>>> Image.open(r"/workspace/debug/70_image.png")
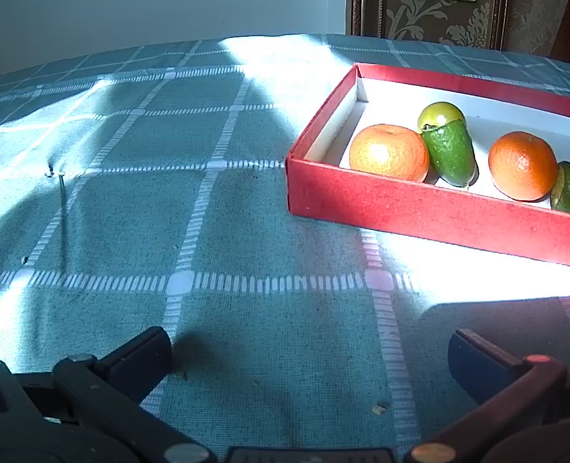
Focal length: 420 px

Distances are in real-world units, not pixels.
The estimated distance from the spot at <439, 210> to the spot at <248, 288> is 3.8 in.
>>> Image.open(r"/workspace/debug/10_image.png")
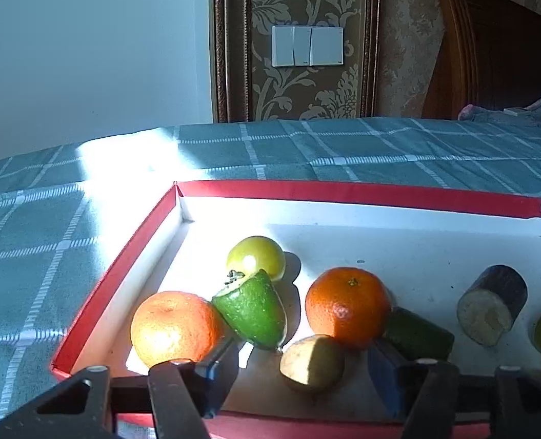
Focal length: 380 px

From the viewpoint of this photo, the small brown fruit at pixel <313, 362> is 6.2 in away.
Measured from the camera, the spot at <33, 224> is 12.4 in away.
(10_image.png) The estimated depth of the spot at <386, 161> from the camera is 16.6 in.
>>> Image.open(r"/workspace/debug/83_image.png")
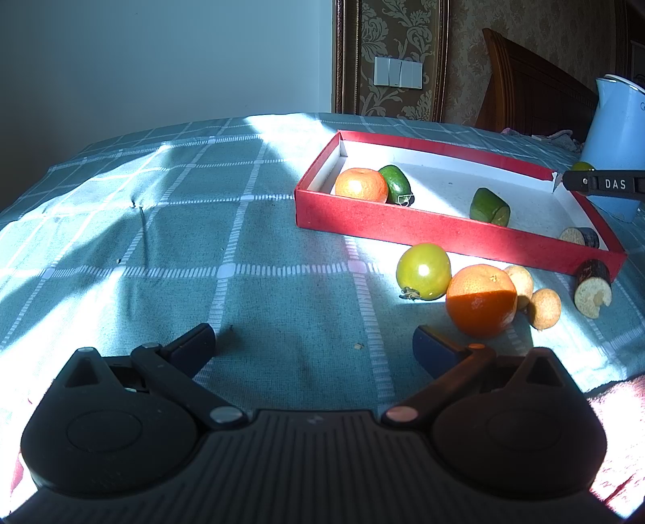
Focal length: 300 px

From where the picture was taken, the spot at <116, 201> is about 11.3 in away.
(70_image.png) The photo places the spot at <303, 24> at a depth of 31.0 in.
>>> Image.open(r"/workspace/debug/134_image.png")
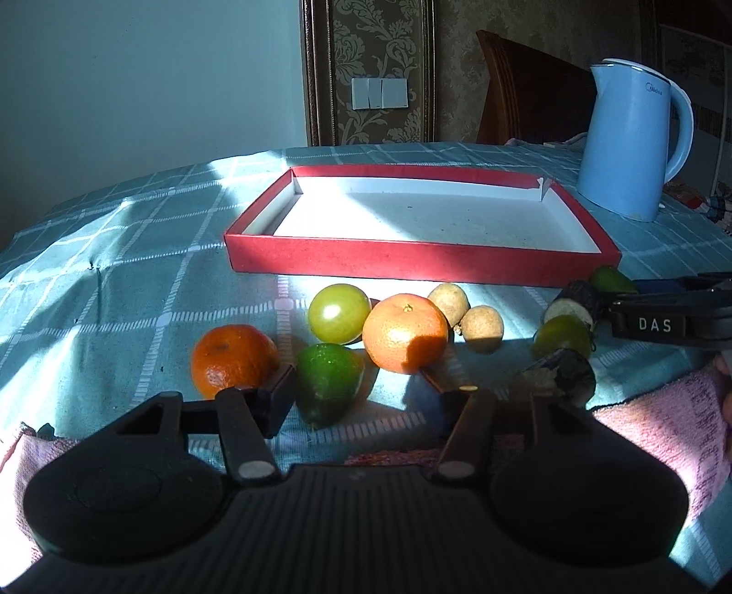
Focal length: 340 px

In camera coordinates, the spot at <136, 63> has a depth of 22.3 in.
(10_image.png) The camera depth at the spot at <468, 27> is 34.1 in.
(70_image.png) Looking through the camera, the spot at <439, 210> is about 7.5 in away.
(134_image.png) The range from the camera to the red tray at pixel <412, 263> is 9.3 in.
